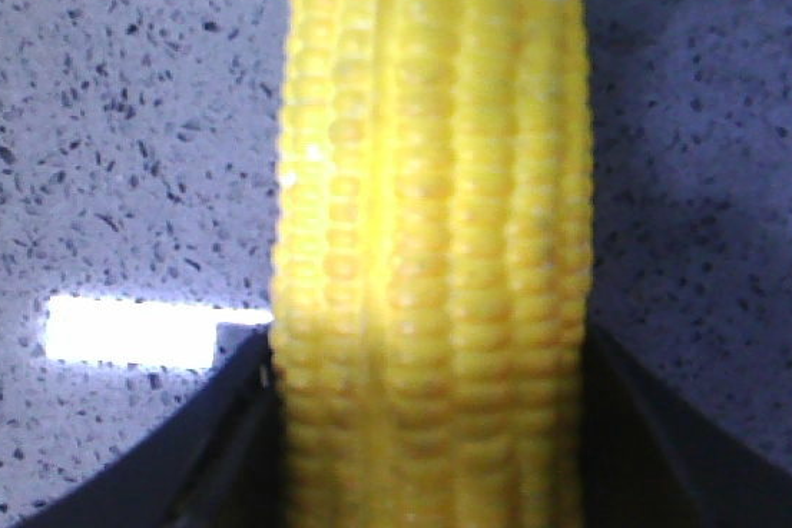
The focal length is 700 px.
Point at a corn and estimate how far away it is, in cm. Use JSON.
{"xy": [433, 253], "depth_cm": 8.4}
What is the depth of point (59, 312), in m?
0.14
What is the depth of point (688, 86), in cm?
13.6
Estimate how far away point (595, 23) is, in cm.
13.6
